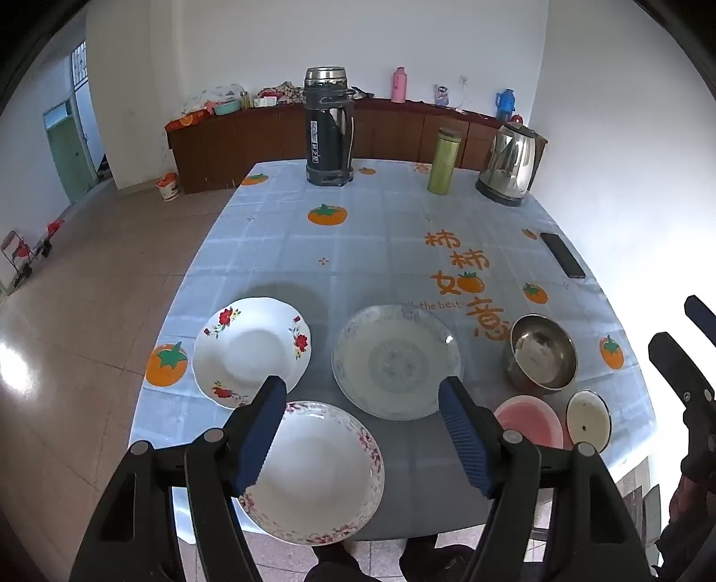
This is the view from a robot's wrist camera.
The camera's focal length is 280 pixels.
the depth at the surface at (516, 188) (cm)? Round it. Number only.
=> 66
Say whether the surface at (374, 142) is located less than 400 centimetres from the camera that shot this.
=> yes
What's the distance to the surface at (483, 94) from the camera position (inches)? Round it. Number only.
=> 73
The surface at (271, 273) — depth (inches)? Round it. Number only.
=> 19
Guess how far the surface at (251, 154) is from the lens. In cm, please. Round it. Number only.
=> 209
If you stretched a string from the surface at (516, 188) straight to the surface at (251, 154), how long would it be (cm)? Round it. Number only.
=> 230
